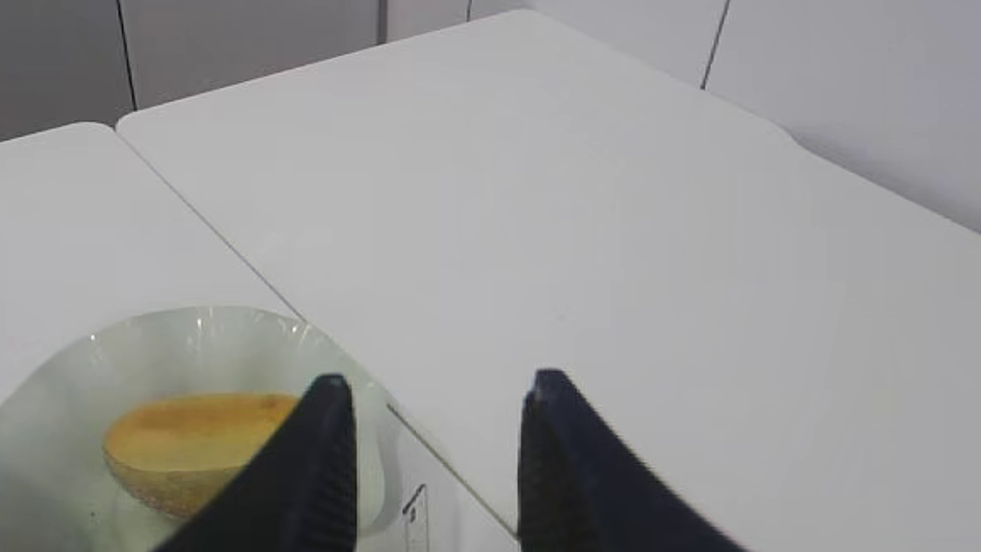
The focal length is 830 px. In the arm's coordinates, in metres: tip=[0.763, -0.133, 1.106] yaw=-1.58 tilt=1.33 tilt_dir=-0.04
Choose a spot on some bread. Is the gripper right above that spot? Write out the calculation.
Bread: pixel (186, 441)
Where the gripper would land: below the image
Offset right in the image ≈ -0.095 m
Offset up in the image ≈ 0.200 m
Image right, in the arm's axes = (cos(yaw), sin(yaw)) = (cos(-1.58), sin(-1.58)) = (-0.009, -1.000)
Image up, in the arm's axes = (-sin(yaw), cos(yaw)) = (1.000, -0.009)
Move = offset right · image right + offset up · image up = -0.095 · (-0.009, -1.000) + 0.200 · (1.000, -0.009) = (0.201, 0.093) m
Target = tip + move = (0.763, -0.133) + (0.201, 0.093) = (0.964, -0.040) m
Length of the move = √(0.201² + 0.093²) = 0.221 m
Lined up (within 0.02 m)? 0.221 ≥ 0.02, so no
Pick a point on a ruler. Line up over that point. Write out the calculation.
Ruler: pixel (413, 527)
Where the gripper would land: below the image
Offset right in the image ≈ 0.033 m
Offset up in the image ≈ 0.191 m
Image right, in the arm's axes = (cos(yaw), sin(yaw)) = (cos(-1.58), sin(-1.58)) = (-0.009, -1.000)
Image up, in the arm's axes = (-sin(yaw), cos(yaw)) = (1.000, -0.009)
Move = offset right · image right + offset up · image up = 0.033 · (-0.009, -1.000) + 0.191 · (1.000, -0.009) = (0.191, -0.035) m
Target = tip + move = (0.763, -0.133) + (0.191, -0.035) = (0.954, -0.168) m
Length of the move = √(0.191² + (-0.035)²) = 0.194 m
Lined up before the move (within 0.02 m)? 0.194 ≥ 0.02, so no
